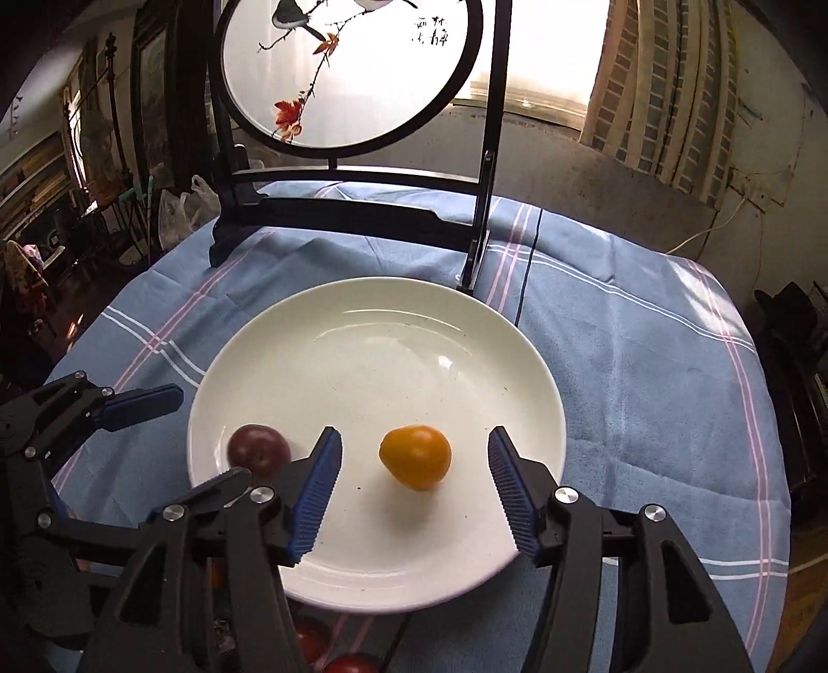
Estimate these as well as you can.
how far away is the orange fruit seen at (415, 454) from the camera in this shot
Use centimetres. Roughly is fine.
Around 17 cm.
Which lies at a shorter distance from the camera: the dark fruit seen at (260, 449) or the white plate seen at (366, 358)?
Going with the dark fruit.
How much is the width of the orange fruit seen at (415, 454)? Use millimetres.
39 mm wide.
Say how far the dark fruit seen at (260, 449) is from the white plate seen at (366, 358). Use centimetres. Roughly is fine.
Looks like 12 cm.
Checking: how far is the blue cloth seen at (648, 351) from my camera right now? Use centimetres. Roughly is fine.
I'd say 27 cm.
